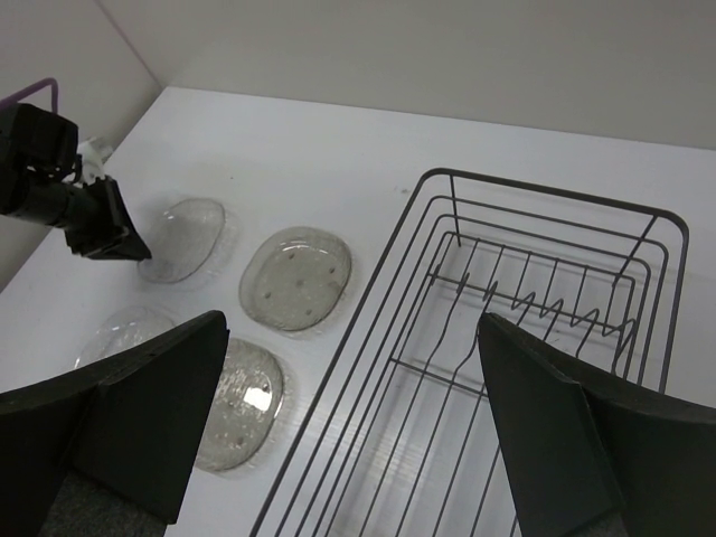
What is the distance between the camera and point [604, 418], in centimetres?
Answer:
It's 7 centimetres away.
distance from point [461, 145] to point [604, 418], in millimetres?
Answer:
Around 591 millimetres, point to point.
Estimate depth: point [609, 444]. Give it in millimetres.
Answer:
That's 68 millimetres.
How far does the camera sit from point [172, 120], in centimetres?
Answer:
82 centimetres.
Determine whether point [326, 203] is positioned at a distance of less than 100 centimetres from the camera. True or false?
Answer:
True
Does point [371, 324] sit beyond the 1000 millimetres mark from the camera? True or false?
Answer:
False
